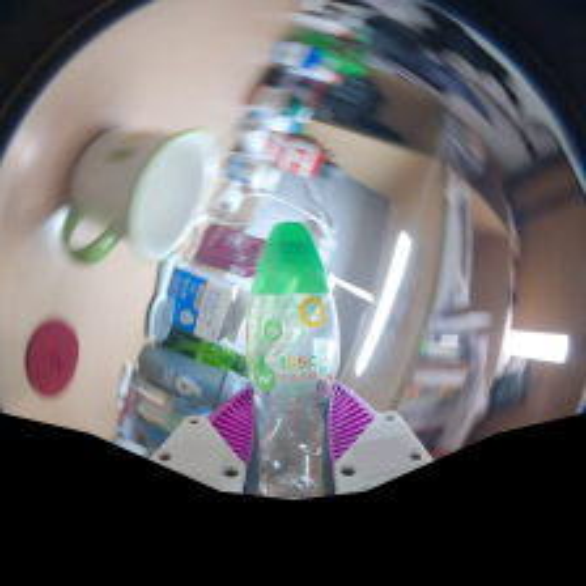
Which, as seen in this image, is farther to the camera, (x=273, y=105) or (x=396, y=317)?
(x=396, y=317)

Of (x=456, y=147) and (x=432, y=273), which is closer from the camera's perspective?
(x=432, y=273)

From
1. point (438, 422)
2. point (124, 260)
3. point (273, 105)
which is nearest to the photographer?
point (124, 260)

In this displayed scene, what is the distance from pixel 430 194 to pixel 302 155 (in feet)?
1.07

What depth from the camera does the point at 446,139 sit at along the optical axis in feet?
1.33

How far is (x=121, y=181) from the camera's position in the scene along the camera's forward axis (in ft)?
0.29

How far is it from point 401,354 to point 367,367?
0.367 ft

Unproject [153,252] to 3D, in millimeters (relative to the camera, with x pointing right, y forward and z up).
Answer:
(-91, 128, 26)

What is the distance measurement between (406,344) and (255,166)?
437 mm

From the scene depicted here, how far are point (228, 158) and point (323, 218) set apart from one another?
0.983ft

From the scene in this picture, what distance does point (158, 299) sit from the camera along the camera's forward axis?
13.49 inches

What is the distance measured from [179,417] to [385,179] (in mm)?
764

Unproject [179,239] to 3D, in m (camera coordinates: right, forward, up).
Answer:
(-0.093, 0.168, 0.043)

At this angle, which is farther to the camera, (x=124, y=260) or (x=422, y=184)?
(x=422, y=184)

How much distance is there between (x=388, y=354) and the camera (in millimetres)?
412

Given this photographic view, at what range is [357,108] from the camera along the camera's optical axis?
48.2 centimetres

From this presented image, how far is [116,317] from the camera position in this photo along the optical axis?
0.761 feet

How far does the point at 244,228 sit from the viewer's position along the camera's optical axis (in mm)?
527

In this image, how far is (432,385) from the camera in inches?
15.02

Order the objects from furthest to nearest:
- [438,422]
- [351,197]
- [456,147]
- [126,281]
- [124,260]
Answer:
1. [351,197]
2. [456,147]
3. [438,422]
4. [126,281]
5. [124,260]

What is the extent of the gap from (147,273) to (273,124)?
0.37 metres

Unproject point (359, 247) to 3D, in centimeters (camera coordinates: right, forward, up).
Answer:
(21.7, 71.9, 14.6)

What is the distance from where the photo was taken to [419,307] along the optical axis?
0.37 meters
